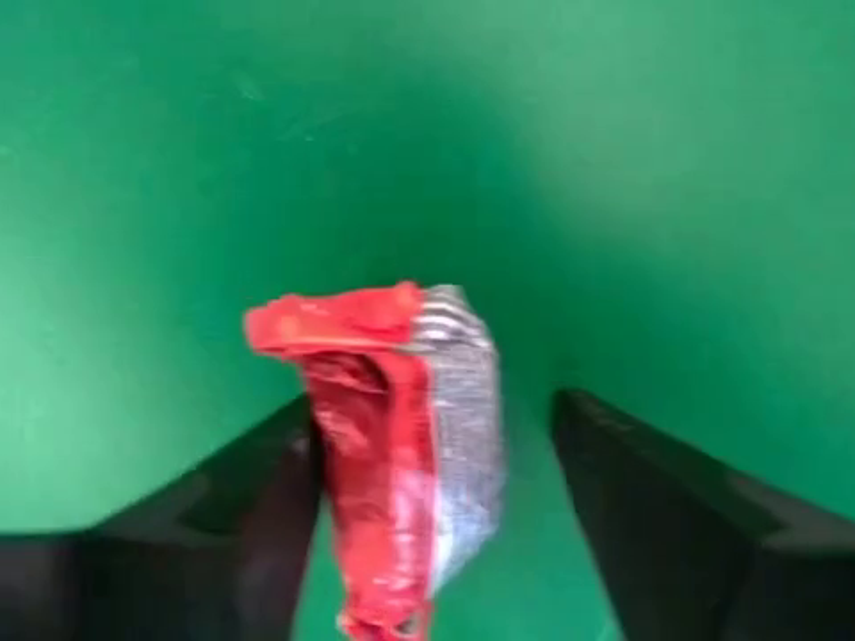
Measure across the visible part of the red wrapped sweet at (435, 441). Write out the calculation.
Real size ~ 2.9 cm
Endpoints: (325, 477), (501, 420)
Size in the image = sqrt((501 - 325)**2 + (477 - 420)**2) = 185 px
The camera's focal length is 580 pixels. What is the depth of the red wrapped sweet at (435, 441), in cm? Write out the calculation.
Distance = focal length * real size / size in the image = 580 * 2.9 / 185 = 9.1 cm
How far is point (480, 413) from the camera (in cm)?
8.8
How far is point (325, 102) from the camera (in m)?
0.088
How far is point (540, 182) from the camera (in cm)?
8.9
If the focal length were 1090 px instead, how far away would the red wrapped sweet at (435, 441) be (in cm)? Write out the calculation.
Distance = focal length * real size / size in the image = 1090 * 2.9 / 185 = 17.1 cm
